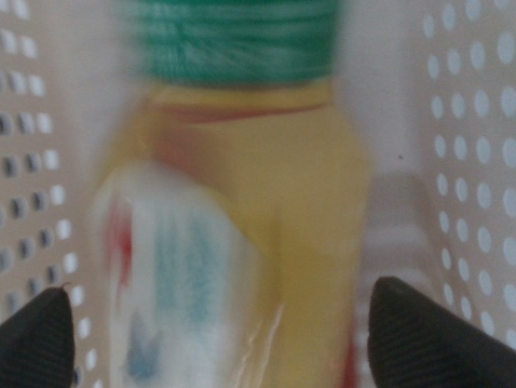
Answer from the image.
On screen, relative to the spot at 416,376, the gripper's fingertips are higher.
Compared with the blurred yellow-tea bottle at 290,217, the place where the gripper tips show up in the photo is lower.
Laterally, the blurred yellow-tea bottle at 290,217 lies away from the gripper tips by 3.5 centimetres right.
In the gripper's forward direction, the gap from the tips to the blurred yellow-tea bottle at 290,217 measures 10.0 centimetres.
